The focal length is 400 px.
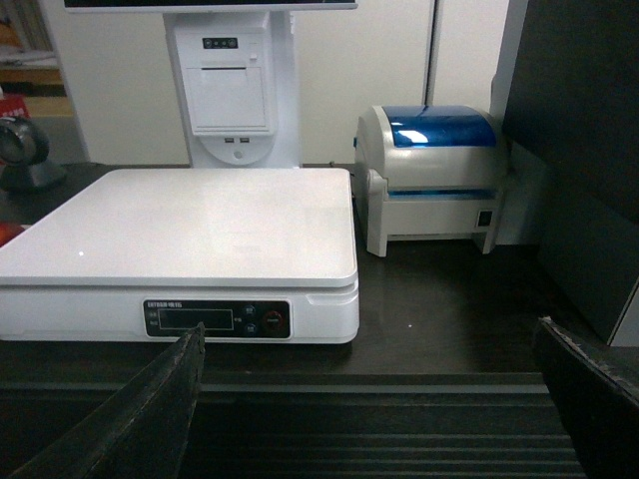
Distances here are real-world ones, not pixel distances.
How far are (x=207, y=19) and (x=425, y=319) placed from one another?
1.552ft

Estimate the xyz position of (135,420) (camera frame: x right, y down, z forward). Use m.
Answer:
(-0.035, 0.032, 0.073)

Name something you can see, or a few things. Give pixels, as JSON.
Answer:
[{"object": "white scale", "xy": [189, 220]}]

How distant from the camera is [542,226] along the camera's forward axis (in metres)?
0.54

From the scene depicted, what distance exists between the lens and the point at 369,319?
1.430ft

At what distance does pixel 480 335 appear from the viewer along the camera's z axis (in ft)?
1.36

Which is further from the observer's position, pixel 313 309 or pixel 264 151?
pixel 264 151

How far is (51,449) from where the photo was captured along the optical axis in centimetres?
6.7

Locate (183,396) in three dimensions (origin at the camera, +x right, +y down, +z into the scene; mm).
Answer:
(-32, 33, 89)

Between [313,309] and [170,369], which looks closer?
[170,369]

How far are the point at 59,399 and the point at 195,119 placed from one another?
403mm

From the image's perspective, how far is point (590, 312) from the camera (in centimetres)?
41.6

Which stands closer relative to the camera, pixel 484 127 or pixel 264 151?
pixel 484 127

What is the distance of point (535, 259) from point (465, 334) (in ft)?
0.61

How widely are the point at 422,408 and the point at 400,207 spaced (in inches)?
9.20

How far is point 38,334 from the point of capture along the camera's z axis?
1.246 feet

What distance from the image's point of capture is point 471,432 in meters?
0.44

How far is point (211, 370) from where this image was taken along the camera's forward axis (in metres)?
0.37
